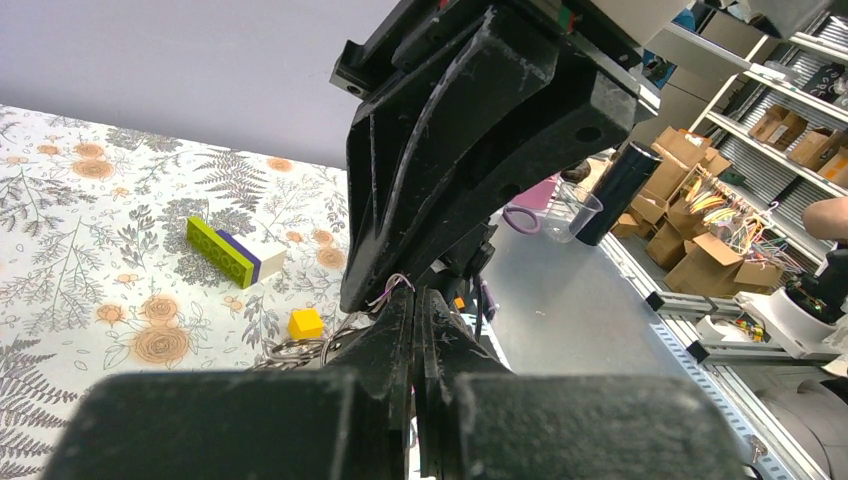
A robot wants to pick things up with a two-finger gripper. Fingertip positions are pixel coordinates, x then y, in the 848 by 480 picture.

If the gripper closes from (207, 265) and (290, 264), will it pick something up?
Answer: Yes

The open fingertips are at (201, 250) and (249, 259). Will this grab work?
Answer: No

